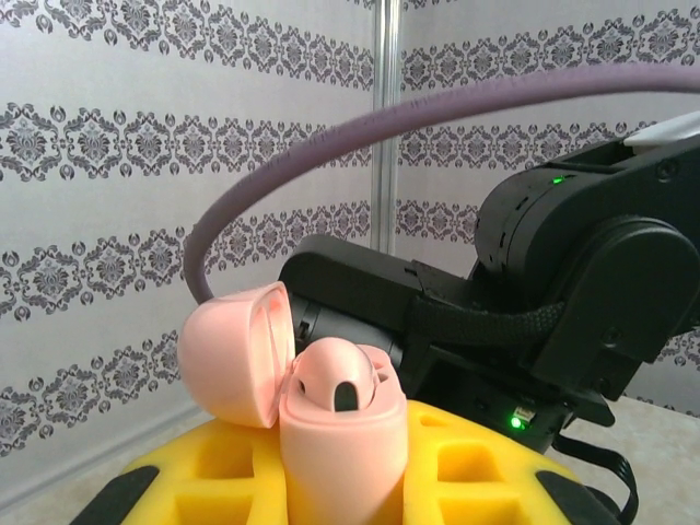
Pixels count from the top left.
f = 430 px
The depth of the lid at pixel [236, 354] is 6.4 cm.
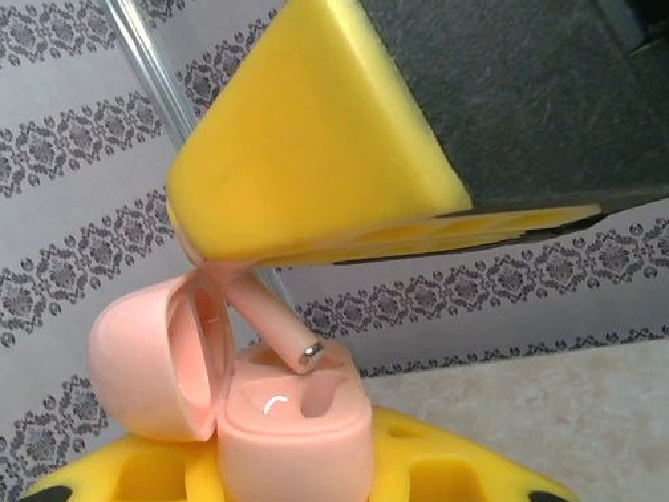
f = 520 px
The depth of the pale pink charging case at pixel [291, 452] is 5.9 cm.
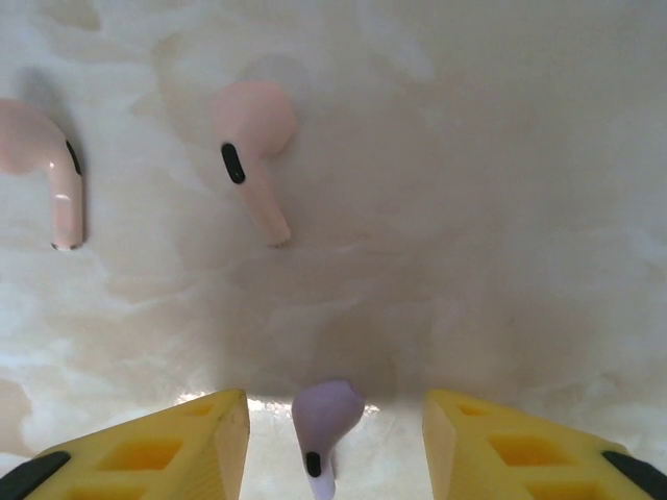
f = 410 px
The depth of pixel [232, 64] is 8.5 cm.
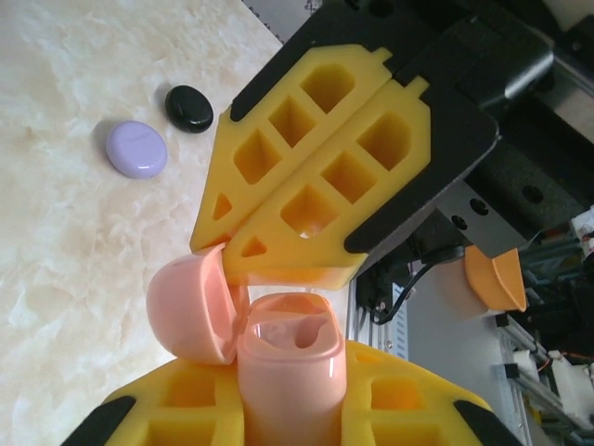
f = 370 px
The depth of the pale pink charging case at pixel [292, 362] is 5.9 cm.
